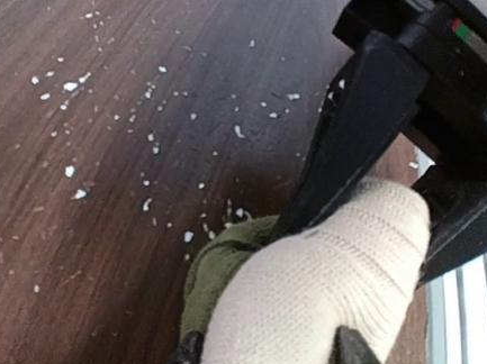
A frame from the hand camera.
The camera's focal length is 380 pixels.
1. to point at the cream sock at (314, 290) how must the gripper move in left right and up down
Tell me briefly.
1.0 cm right and 2.3 cm up should do it.
